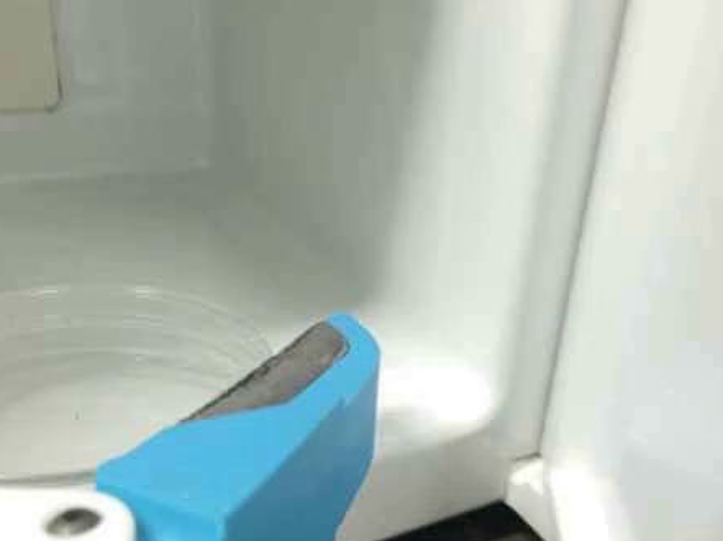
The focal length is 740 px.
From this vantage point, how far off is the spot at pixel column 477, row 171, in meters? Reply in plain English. The distance from the camera to the spot at pixel column 477, row 171 is 0.194 meters.
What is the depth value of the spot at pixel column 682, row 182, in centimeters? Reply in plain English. The spot at pixel column 682, row 182 is at a depth of 16.2 centimeters.
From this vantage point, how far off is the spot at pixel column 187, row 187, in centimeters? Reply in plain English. Looking through the camera, the spot at pixel column 187, row 187 is about 37.9 centimeters away.
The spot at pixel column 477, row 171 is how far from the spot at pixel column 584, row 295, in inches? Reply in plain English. Taking depth into account, the spot at pixel column 584, row 295 and the spot at pixel column 477, row 171 are 1.6 inches apart.
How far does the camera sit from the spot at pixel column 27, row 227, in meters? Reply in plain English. The z-distance from the camera to the spot at pixel column 27, row 227 is 0.333 meters.
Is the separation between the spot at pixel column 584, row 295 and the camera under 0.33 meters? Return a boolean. true
